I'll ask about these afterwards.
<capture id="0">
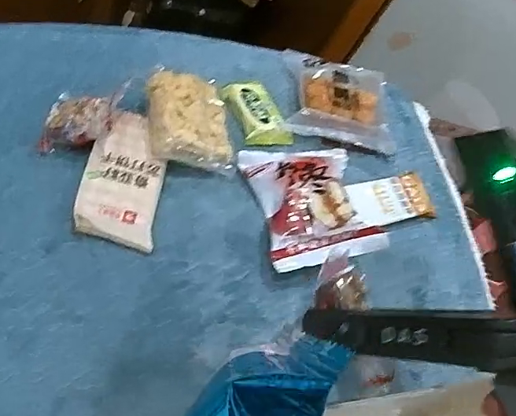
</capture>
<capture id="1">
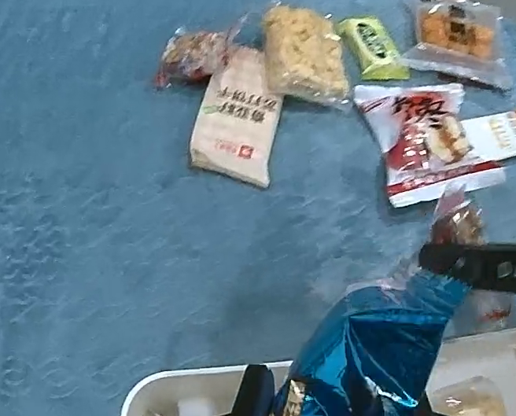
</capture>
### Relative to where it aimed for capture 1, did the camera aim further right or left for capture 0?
Right.

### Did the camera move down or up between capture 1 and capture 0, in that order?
Up.

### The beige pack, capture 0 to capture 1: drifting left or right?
Right.

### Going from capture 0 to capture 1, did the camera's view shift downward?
Yes.

